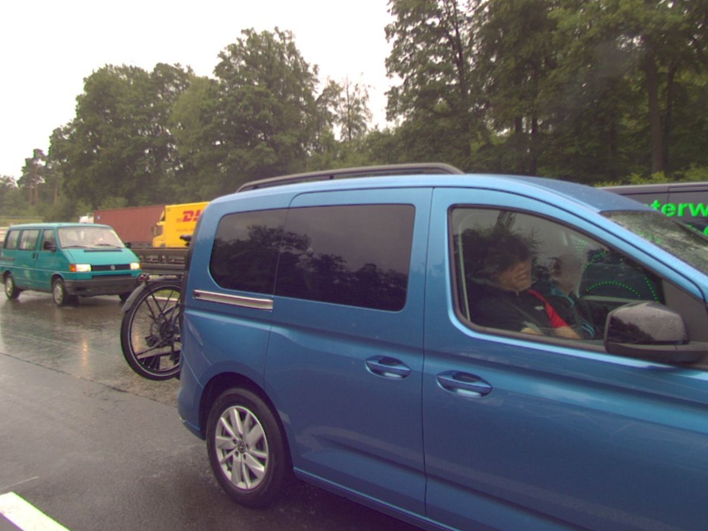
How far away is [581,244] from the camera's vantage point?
2195mm

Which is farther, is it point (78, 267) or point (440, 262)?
point (78, 267)

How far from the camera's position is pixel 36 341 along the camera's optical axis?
43.2 feet

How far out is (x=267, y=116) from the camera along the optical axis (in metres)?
60.3

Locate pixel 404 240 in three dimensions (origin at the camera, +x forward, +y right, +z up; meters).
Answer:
(2.81, 0.24, 0.12)

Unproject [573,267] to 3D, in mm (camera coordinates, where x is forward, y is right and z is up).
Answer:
(2226, 807, -3)

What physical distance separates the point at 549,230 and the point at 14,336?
14983 mm

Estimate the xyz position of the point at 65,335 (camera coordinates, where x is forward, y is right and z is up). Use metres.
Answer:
(12.62, -6.37, -1.51)

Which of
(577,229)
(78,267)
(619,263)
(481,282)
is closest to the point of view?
(619,263)

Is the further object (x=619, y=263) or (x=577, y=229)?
(x=577, y=229)

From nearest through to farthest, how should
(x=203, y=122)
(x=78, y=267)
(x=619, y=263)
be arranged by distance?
1. (x=619, y=263)
2. (x=78, y=267)
3. (x=203, y=122)

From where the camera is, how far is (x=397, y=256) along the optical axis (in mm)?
2801

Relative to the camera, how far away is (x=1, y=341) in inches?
568

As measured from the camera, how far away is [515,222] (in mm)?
2362

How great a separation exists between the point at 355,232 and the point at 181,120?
71.8 metres

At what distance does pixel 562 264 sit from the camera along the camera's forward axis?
2239 mm

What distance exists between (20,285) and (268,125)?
52343 mm

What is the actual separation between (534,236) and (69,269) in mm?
12518

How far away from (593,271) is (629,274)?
0.14 m

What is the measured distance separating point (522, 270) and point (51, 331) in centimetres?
1297

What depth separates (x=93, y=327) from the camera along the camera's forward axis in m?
13.0

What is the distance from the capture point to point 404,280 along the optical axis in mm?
2839

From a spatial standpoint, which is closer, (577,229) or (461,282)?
(577,229)
